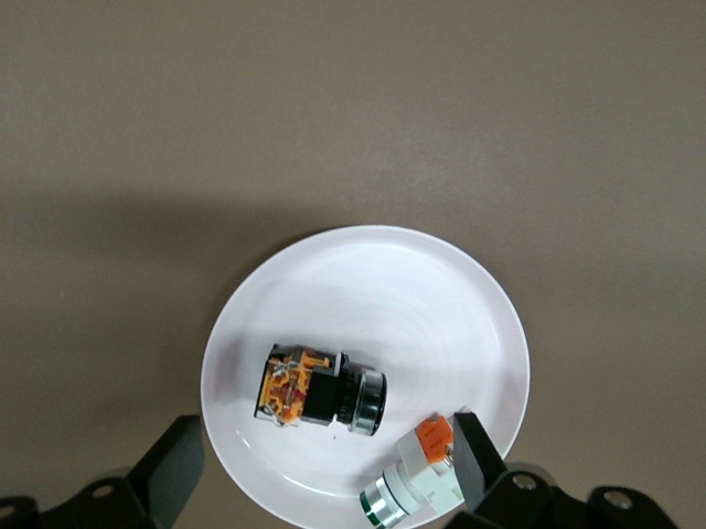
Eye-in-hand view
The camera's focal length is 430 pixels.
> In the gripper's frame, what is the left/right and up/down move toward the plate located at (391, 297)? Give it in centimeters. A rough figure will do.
It's 3 cm to the right and 3 cm up.
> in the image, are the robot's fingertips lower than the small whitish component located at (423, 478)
No.
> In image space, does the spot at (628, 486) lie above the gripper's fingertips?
No.
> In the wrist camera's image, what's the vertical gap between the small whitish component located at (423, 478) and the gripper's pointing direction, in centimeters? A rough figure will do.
6 cm down relative to the gripper axis.
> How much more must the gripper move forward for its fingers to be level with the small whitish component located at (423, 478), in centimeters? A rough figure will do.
Close to 6 cm.
